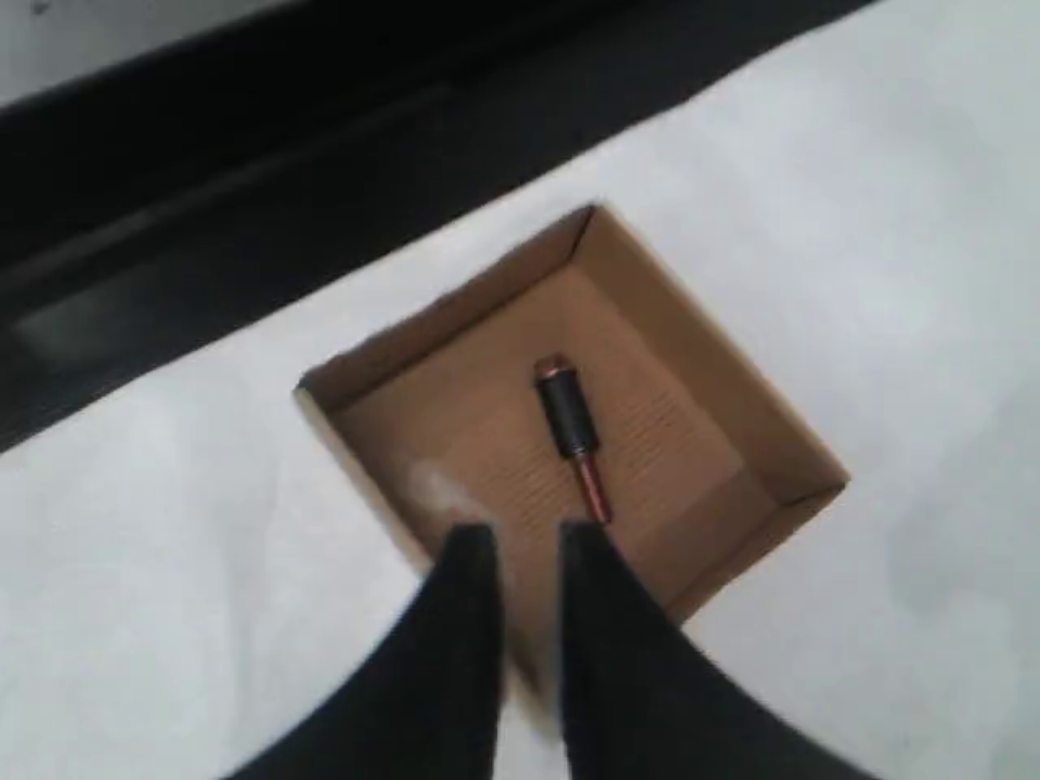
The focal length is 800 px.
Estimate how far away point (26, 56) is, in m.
0.348
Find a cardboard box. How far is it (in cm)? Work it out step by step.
Pixel: (715, 384)
Opposite edges: (448, 292), (698, 606)
Span in the image = sqrt((698 - 448)^2 + (606 - 292)^2) = 401 px
Physical span ≈ 16.9 cm
Depth = focal length * physical span / span in the image = 800 * 16.9 / 401 = 33.7 cm
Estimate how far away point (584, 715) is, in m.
0.090
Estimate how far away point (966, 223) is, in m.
0.456
